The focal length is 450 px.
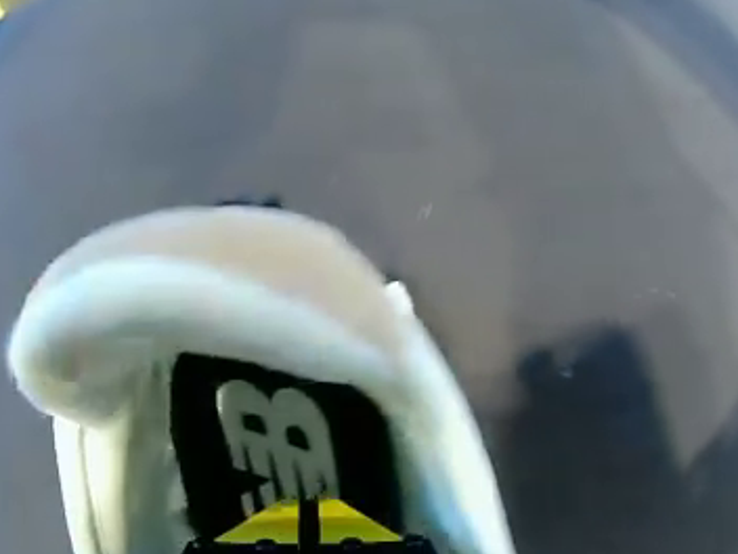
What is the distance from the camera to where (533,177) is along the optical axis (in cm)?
17.5

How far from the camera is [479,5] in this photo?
7.70 inches

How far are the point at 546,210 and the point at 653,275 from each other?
0.06 m

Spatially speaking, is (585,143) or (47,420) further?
(585,143)

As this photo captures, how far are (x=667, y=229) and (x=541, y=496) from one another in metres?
0.13

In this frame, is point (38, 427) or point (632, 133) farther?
point (632, 133)

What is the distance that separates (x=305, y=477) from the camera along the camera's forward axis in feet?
0.34

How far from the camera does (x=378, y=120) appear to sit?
0.18 meters

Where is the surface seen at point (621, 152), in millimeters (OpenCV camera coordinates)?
(122, -62, 182)

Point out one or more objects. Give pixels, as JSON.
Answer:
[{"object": "black insole", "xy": [273, 431]}]

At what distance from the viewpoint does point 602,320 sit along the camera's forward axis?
16.5cm

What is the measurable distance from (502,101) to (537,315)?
9.4 cm

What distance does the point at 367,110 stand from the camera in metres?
0.18

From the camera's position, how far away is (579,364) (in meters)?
0.16

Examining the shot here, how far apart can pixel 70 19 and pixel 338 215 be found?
212mm

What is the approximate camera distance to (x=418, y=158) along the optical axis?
174 mm

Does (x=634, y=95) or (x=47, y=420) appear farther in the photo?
(x=634, y=95)

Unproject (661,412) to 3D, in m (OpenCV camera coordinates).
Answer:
(0.131, 0.054, 0.158)
